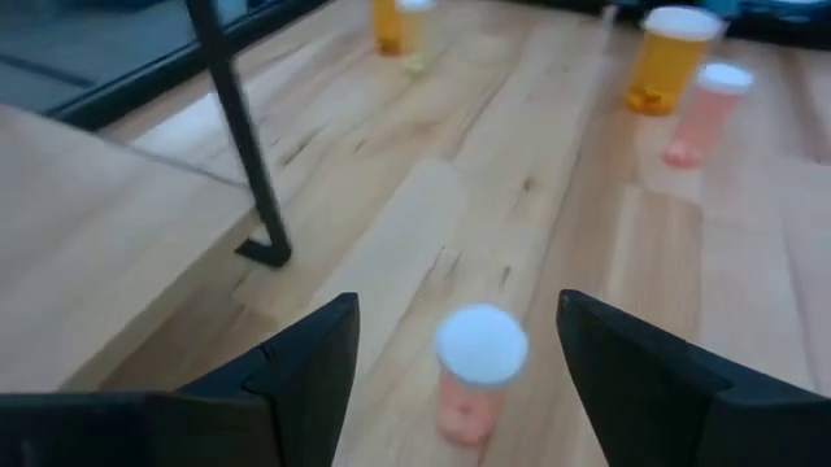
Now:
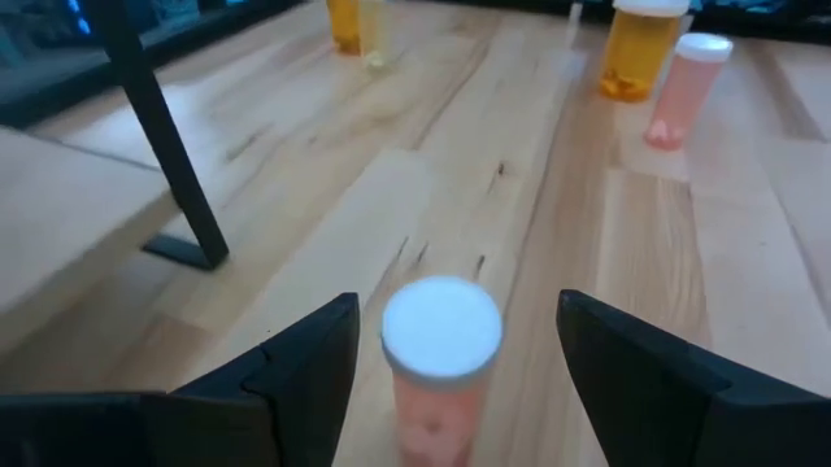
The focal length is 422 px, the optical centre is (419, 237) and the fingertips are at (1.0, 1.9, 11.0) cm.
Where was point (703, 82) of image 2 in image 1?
[722, 111]
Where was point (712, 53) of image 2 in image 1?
[732, 87]
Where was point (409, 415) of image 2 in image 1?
[451, 402]
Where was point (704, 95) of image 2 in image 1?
[722, 121]
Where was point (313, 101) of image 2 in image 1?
[358, 105]
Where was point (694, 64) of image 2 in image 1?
[714, 95]
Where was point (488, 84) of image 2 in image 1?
[522, 91]
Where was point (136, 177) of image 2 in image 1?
[224, 195]
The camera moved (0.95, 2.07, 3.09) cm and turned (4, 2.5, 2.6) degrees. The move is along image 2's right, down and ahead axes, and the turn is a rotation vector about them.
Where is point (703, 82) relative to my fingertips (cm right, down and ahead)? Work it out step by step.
Same point in image 1: (722, 111)
Lens distortion: small
Without the rotation = (722, 111) rotated by (-4, -2.5, -2.6) degrees = (685, 133)
Shift in y = 133 − 82 = 51 px
Pixels from centre = 133 − 237 = -104 px
Depth = (focal length × move down − pixels from centre × move ahead) ÷ shift = (422 × 2.07 − (-104) × 3.09) ÷ 51 = (873.54 − (-321.36)) ÷ 51 = 1194.9 ÷ 51 = 23.4 cm
Right of the camera ≈ 15.9 cm
Down from the camera ≈ -8.8 cm
From the fingertips = (right, down, depth) − fingertips = (15.9, -8.8, 23.4) − (1.0, 1.9, 11.0) = (14.9, -10.7, 12.4) cm
If I closed now, would that point be between the fingertips? no
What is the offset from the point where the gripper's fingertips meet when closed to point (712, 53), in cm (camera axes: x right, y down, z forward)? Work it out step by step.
Same point in image 1: (732, 87)
Lens distortion: small
Without the rotation = (732, 87) rotated by (-4, -2.5, -2.6) degrees = (692, 111)
Shift in y = 111 − 53 = 58 px
Pixels from centre = 111 − 237 = -126 px
Depth = (focal length × move down − pixels from centre × move ahead) ÷ shift = (422 × 2.07 − (-126) × 3.09) ÷ 58 = (873.54 − (-389.34)) ÷ 58 = 1262.88 ÷ 58 = 21.8 cm
Right of the camera ≈ 15.4 cm
Down from the camera ≈ -9.6 cm
From the fingertips = (right, down, depth) − fingertips = (15.4, -9.6, 21.8) − (1.0, 1.9, 11.0) = (14.4, -11.5, 10.8) cm
If I closed now, would that point be between the fingertips? no
